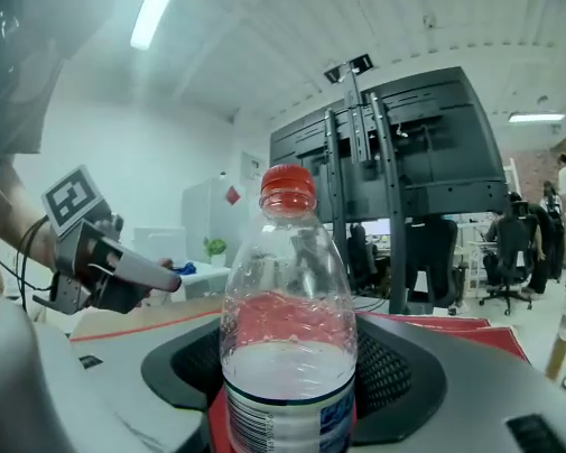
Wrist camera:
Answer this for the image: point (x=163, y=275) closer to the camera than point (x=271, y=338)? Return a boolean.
False
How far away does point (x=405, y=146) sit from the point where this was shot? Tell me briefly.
About 0.580 meters from the camera.
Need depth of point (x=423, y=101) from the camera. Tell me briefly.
0.463 meters.
